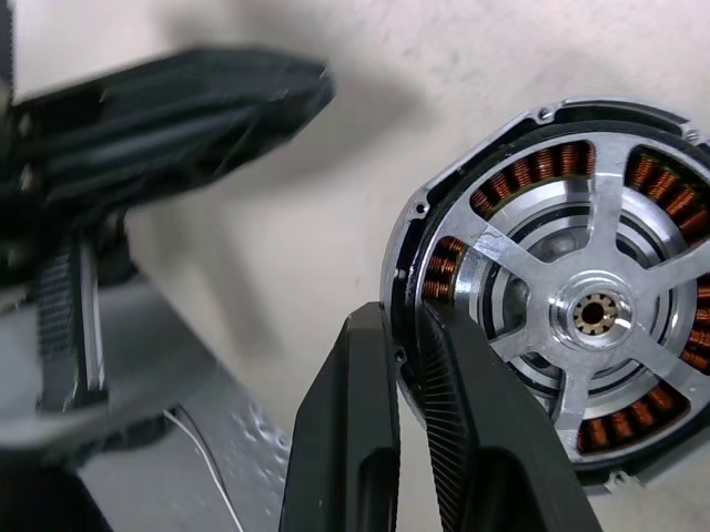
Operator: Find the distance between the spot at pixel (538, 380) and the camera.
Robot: ~9.3 centimeters
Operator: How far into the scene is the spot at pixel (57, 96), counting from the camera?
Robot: ~9.6 centimeters
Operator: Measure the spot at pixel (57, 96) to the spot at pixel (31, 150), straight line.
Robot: ~1.3 centimeters
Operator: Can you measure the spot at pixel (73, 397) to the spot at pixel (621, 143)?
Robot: ~13.1 centimeters
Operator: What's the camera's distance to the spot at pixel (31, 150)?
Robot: ~9.6 centimeters
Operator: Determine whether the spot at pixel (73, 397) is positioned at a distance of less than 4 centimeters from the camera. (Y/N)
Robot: N
